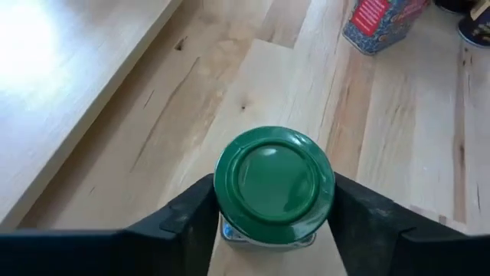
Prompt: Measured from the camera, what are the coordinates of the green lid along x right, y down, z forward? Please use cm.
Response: (1.0, 1.5, 8.8)

